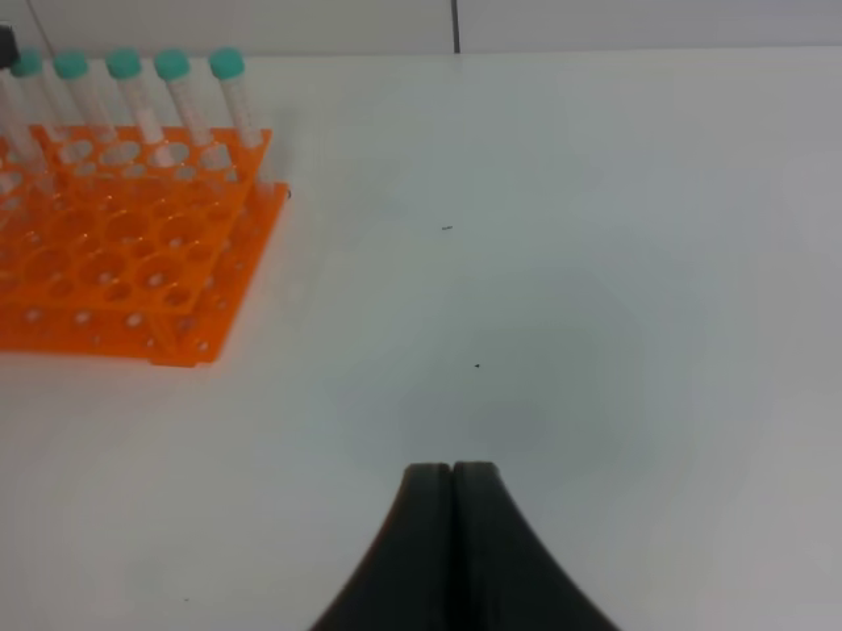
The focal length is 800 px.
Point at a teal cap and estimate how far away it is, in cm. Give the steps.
Position in the image: (226, 59)
Opposite edges: (210, 67), (242, 59)
Apparent size = √((242 - 210)² + (67 - 59)²) = 33 px
Actual size ≈ 2.0 cm
Depth = focal length · actual size / apparent size = 800 · 2.0 / 33 = 48.5 cm
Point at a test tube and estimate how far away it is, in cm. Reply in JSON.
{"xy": [124, 62], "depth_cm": 51.4}
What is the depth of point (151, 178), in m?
0.54
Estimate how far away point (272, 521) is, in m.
0.42
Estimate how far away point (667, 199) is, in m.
0.56
